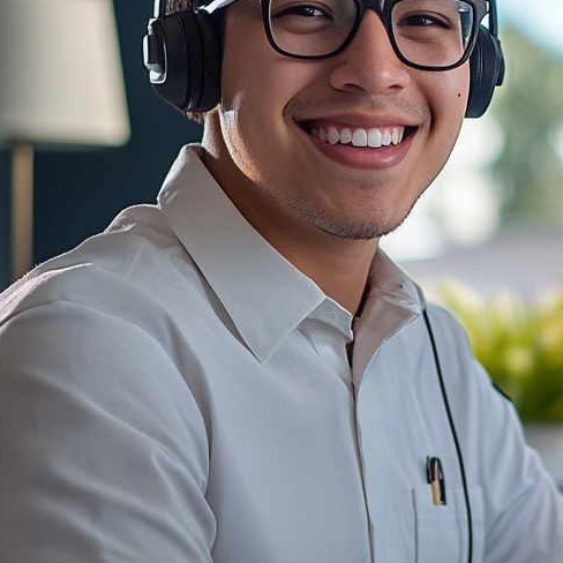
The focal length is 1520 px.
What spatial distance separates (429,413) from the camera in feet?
4.70

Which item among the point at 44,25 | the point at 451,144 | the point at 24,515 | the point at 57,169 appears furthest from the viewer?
the point at 57,169

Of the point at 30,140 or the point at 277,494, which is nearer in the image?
the point at 277,494

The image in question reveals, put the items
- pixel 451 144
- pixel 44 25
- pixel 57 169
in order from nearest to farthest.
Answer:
pixel 451 144, pixel 44 25, pixel 57 169

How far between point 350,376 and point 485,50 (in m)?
0.37

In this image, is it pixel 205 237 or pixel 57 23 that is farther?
pixel 57 23

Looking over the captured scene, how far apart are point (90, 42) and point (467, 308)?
35.1 inches

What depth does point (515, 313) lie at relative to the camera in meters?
2.88

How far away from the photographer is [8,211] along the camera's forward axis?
344 cm

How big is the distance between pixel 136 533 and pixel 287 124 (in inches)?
17.9

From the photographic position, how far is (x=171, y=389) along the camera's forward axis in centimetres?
110

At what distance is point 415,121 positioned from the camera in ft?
4.47

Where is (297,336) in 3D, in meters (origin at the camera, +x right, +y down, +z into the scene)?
(0.01, 0.05, 1.27)

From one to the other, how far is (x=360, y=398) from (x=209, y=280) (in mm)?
162

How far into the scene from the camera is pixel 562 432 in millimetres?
2799

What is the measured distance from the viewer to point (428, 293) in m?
3.15

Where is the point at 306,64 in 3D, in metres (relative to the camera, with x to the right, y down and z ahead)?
(0.02, -0.19, 1.30)

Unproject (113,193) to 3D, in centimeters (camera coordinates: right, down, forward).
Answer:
(-37, -19, 334)

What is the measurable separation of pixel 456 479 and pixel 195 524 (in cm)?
42

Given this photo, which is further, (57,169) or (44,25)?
(57,169)

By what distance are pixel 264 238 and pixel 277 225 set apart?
1.0 inches

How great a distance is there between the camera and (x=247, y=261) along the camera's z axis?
1265 mm

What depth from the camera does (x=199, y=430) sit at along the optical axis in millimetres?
1124
